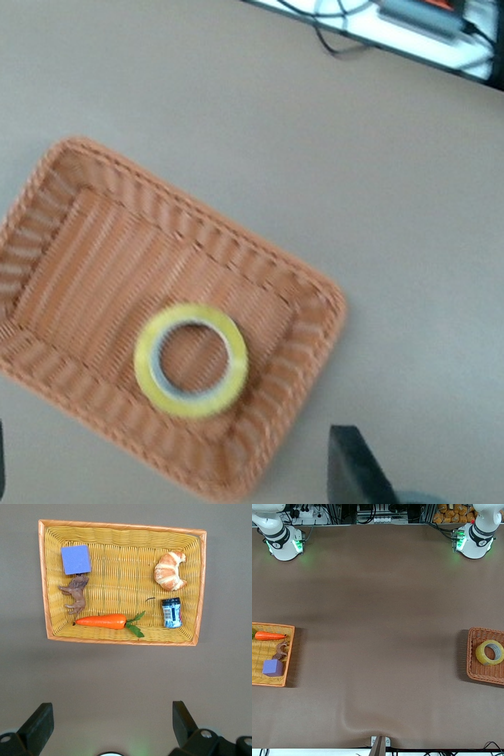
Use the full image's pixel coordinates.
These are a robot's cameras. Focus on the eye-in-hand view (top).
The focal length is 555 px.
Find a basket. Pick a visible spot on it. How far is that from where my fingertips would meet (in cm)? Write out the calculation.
Where the fingertips would meet: at (166, 454), depth ≈ 16.4 cm
Basket: at (28, 256), depth ≈ 59.6 cm
Ahead = object depth - fingertip depth = 59.6 - 16.4 = 43.2 cm
Right of the fingertips ≈ -17.7 cm
Down from the fingertips ≈ -5.1 cm
Straight-line distance = sqrt(ahead^2 + right^2 + down^2) = sqrt(43.2^2 + (-17.7)^2 + (-5.1)^2) = 47.0 cm
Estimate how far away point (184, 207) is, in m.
0.561
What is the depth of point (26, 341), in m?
0.592
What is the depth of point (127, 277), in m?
0.609
